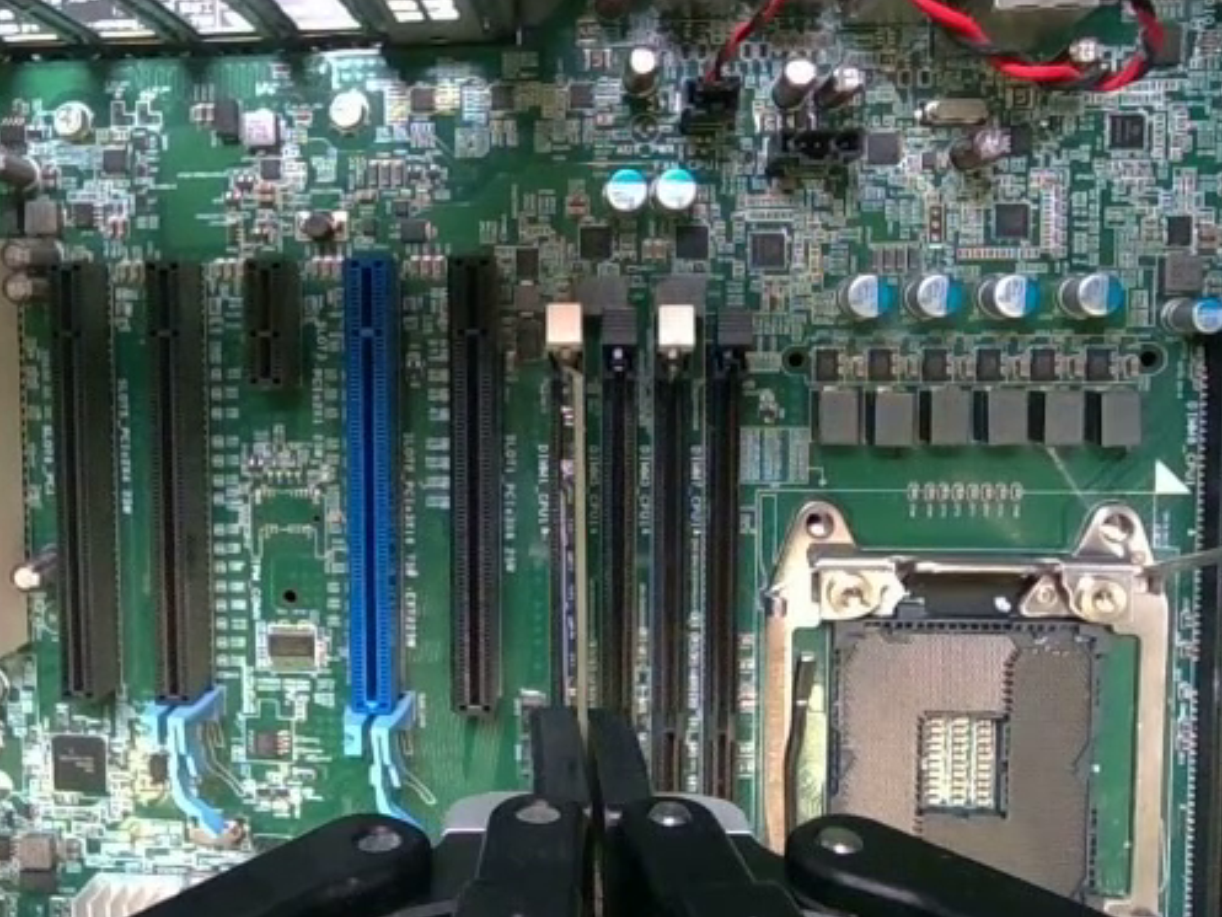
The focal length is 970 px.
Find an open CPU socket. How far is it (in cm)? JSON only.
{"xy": [979, 724], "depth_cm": 18.7}
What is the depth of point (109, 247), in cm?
20.0
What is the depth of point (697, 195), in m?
0.189
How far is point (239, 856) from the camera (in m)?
0.203
